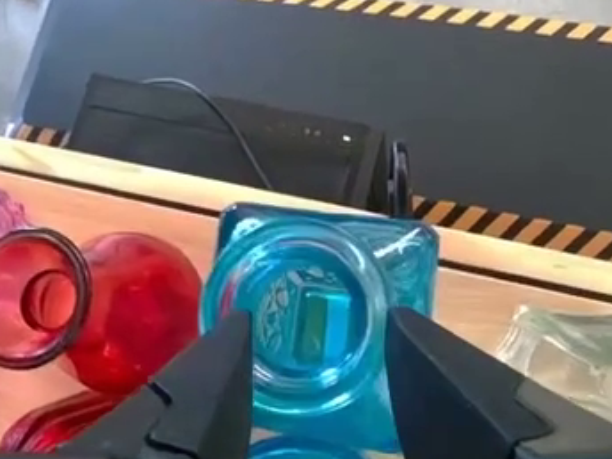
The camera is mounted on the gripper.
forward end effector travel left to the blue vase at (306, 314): 24 mm
